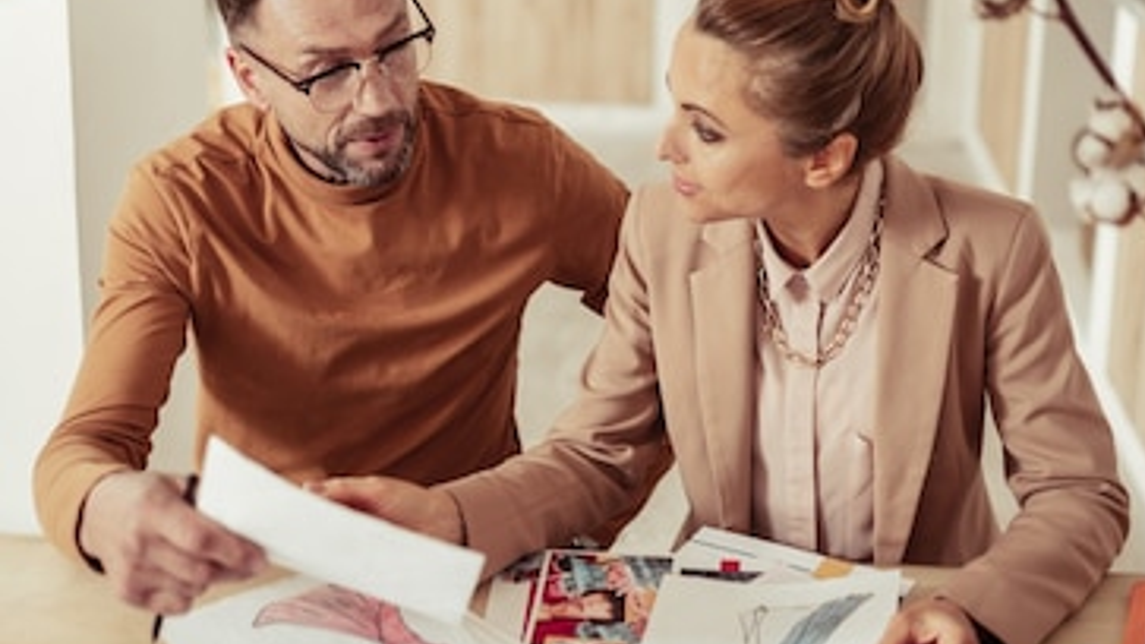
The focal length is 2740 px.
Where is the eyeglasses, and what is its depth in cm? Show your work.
Location: (351, 71)
Endpoints: (291, 86), (433, 42)
Size in the image = sqrt((433 - 291)^2 + (86 - 42)^2) = 149 px
Actual size ≈ 12.4 cm
Distance = focal length * actual size / size in the image = 2740 * 12.4 / 149 = 228.0 cm
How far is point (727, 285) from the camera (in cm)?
219.2
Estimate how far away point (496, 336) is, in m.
2.422
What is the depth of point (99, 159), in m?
2.852
